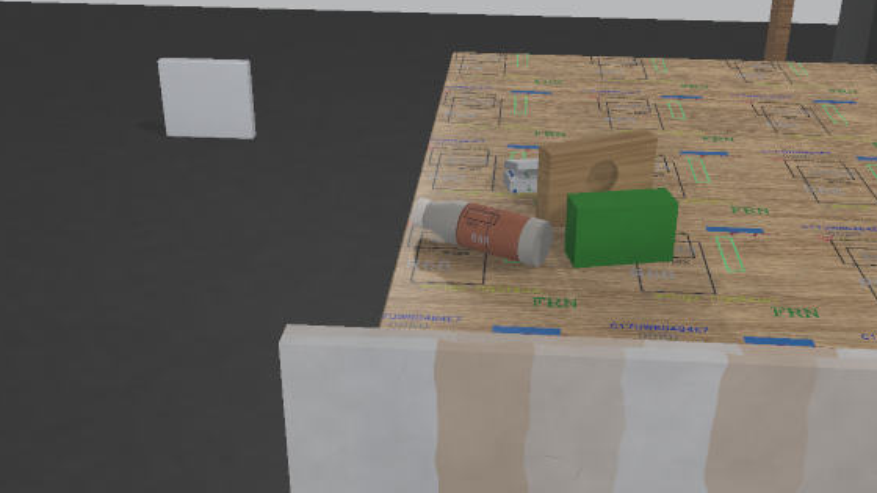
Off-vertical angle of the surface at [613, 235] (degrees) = 0
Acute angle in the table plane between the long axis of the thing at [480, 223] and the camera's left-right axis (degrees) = 31
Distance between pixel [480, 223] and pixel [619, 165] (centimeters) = 18.0
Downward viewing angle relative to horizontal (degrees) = 27
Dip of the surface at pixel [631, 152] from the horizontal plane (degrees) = 90
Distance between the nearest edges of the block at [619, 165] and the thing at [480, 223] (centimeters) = 5.4
